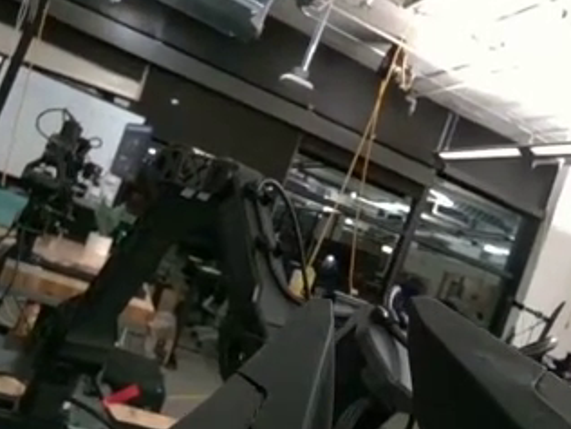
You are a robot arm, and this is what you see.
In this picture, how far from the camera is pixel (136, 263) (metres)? 0.664 m
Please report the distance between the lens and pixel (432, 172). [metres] 4.911 m
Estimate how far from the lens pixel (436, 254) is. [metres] 4.923 m
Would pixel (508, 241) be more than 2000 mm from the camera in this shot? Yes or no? yes
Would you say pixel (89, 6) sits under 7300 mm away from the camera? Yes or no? yes
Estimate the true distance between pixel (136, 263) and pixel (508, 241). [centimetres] 481.8 cm
